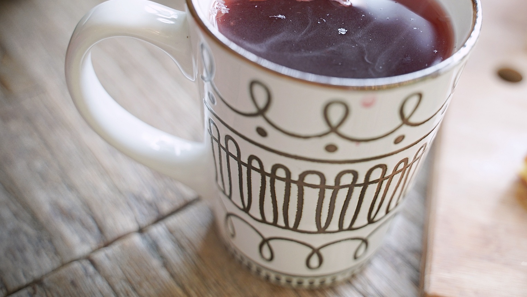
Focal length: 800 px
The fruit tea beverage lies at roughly 25.2 cm from the camera.
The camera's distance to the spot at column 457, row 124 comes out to 32.9 cm.
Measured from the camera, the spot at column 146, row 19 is 23.1 cm away.
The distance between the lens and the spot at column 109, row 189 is 28.7 cm.
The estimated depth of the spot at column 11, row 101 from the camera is 31.1 cm.
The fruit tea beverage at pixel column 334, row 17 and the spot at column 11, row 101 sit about 14.3 cm from each other.
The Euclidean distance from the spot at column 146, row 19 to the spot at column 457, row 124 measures 14.7 cm.
